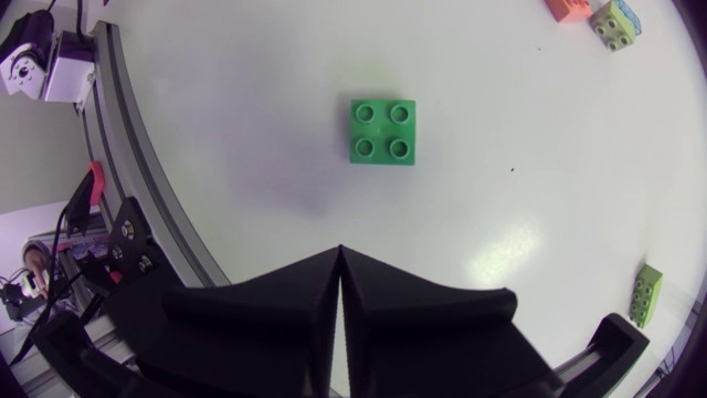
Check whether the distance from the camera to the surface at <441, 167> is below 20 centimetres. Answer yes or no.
Yes.
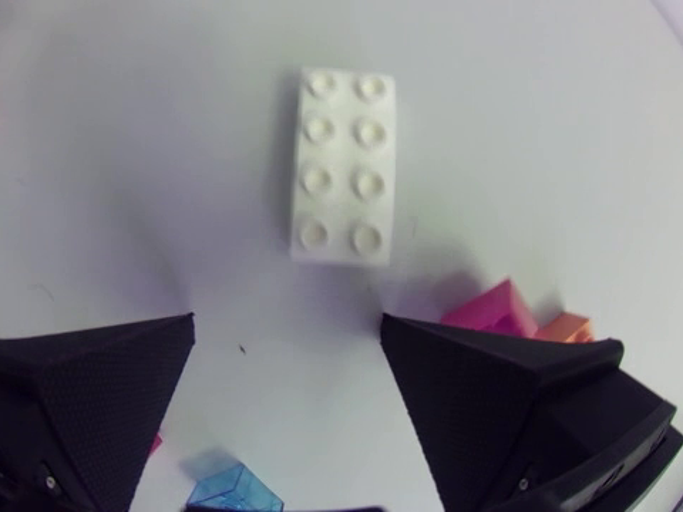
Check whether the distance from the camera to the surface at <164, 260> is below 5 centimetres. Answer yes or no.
No.
